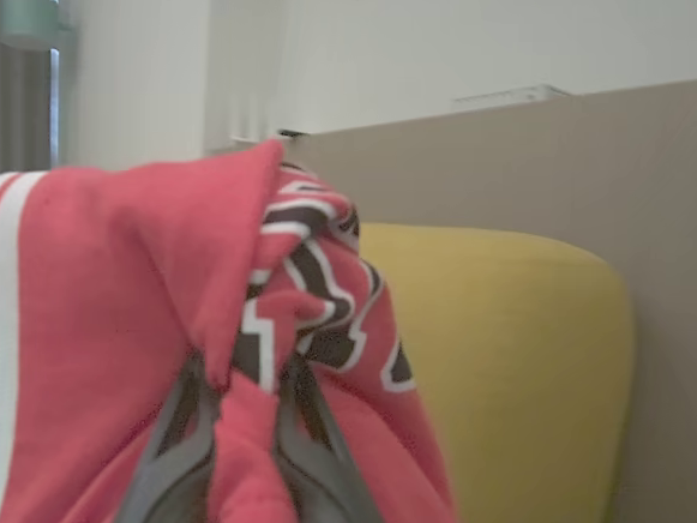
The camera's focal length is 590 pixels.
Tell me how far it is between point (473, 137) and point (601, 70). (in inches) approx 11 inches
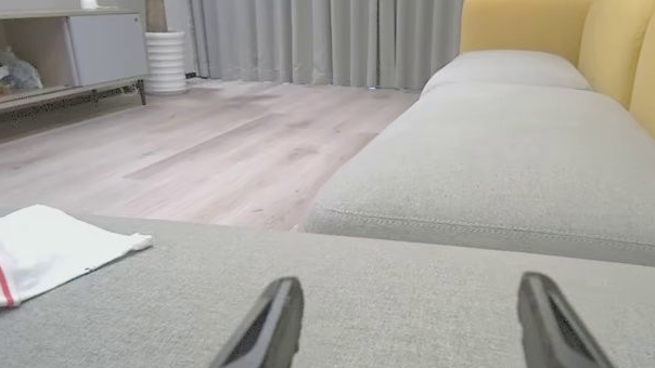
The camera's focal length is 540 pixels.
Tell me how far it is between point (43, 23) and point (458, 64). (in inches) approx 75 inches
